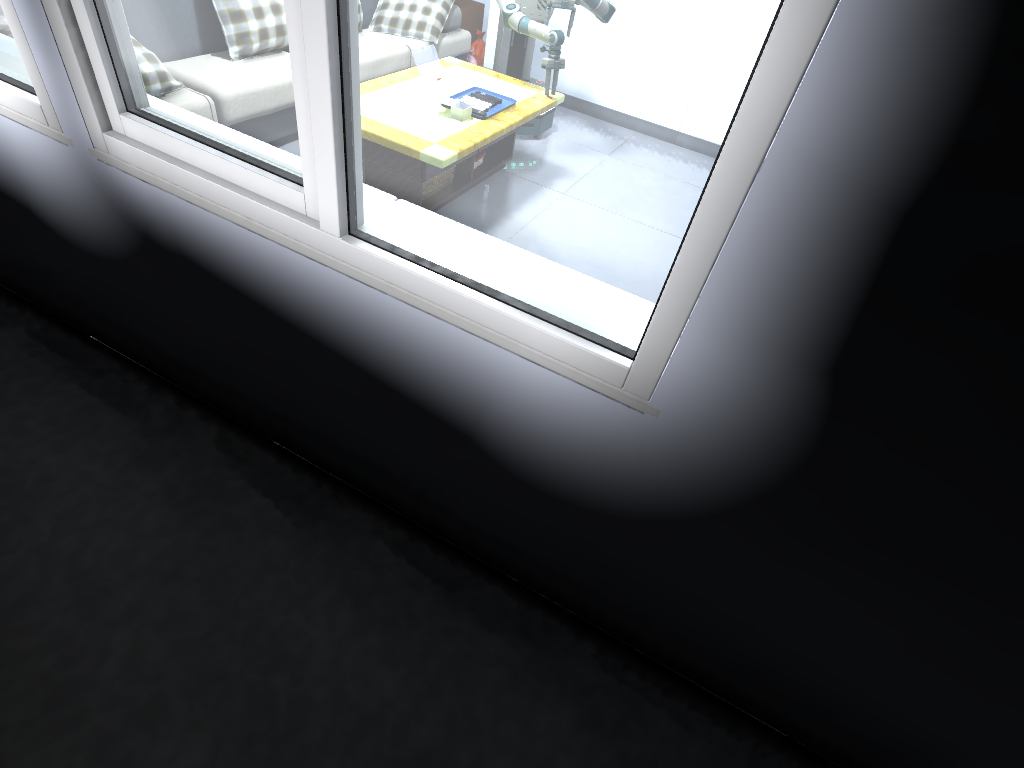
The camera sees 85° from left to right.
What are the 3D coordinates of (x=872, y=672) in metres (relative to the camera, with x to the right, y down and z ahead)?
(0.700, 0.560, 1.080)

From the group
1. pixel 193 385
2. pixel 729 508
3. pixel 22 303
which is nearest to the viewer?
pixel 729 508

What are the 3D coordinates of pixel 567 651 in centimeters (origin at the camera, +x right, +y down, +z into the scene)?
(14.1, 67.9, 141.2)

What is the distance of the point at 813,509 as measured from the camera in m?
0.923

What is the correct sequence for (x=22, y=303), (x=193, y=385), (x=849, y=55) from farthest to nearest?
(x=22, y=303), (x=193, y=385), (x=849, y=55)

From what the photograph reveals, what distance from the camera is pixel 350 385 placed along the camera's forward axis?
1.345 m

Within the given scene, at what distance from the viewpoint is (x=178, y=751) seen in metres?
1.145

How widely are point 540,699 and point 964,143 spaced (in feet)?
4.296

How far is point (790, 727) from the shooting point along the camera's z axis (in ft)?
4.316

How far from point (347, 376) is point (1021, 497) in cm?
123.8

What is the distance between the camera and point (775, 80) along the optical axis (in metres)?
0.614

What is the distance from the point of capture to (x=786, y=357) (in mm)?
793

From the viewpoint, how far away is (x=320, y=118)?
0.930 metres

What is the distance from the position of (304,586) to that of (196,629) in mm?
248

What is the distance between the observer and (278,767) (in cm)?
115.2

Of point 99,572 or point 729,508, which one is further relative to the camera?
point 99,572

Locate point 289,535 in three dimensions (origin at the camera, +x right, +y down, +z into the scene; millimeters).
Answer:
(-606, 413, 1516)

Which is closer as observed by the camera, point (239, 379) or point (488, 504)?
point (488, 504)

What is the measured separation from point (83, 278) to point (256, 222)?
918 millimetres

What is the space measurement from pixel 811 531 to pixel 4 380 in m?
2.248

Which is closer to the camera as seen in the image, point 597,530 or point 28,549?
point 597,530

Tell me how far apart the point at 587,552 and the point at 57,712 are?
1.167 meters

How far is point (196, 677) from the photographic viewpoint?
1243 mm
